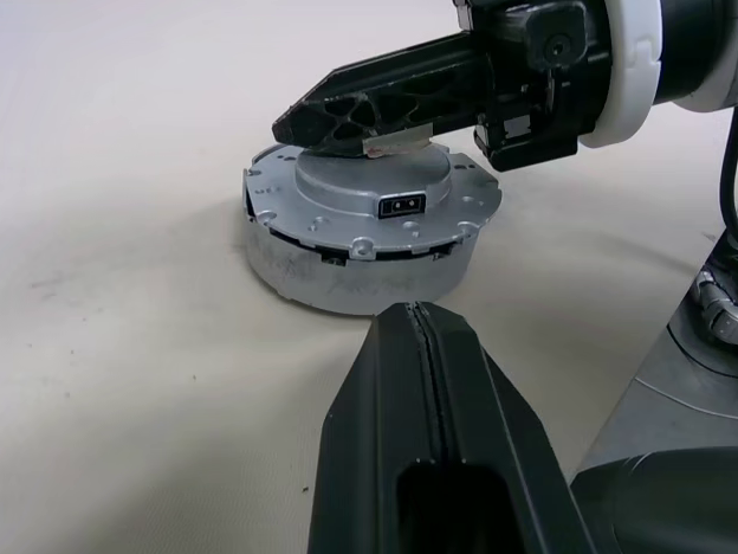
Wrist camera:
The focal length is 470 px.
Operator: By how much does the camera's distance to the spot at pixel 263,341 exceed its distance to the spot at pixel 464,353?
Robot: Taking the spot at pixel 464,353 as the reference, the spot at pixel 263,341 is farther away by 7.8 centimeters.
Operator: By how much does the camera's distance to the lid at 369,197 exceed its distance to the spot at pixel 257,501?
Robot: Taking the spot at pixel 257,501 as the reference, the lid at 369,197 is farther away by 3.7 centimeters.
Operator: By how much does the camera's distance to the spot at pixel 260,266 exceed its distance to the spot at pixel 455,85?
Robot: Taking the spot at pixel 455,85 as the reference, the spot at pixel 260,266 is farther away by 2.5 centimeters.
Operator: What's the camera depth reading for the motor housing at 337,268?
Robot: Looking through the camera, the motor housing at 337,268 is about 14.3 centimeters away.
